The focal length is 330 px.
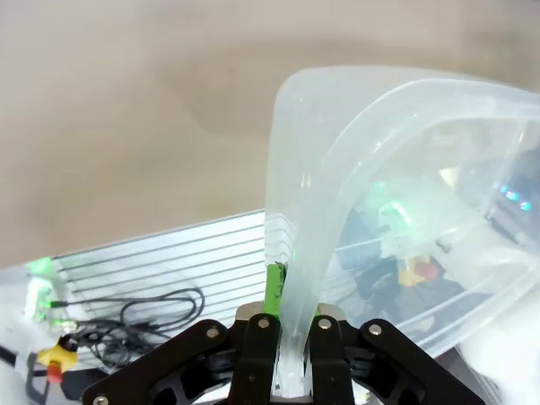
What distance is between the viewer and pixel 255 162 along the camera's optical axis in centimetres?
32.8

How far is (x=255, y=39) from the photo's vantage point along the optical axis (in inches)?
10.09

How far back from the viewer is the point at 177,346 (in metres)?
0.094

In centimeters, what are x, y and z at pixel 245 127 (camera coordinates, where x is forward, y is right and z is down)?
(30.4, -2.3, -7.1)

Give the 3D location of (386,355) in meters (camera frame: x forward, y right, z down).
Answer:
(0.093, 0.038, 0.050)

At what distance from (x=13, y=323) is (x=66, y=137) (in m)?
0.362

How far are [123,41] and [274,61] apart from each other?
133 millimetres

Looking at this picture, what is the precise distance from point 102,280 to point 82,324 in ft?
0.347

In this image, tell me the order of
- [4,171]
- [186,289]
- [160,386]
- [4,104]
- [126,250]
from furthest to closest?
1. [186,289]
2. [126,250]
3. [4,171]
4. [4,104]
5. [160,386]

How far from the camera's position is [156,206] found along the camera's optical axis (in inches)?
12.76

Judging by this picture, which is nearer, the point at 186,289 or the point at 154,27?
the point at 154,27

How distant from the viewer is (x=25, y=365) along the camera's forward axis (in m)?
0.368

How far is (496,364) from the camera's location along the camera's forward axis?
0.333 m

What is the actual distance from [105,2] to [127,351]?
25.94 inches

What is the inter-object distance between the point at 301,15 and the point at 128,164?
0.210 metres

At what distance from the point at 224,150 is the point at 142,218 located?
0.115 metres

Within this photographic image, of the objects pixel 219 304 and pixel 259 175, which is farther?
pixel 219 304

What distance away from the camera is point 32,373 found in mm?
391

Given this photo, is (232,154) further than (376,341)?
Yes

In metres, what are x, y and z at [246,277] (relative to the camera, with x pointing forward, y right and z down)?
(0.635, -0.047, 0.148)

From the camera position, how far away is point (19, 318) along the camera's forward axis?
0.395 m

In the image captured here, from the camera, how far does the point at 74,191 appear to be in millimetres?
285

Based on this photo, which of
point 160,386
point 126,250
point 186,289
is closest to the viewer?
point 160,386
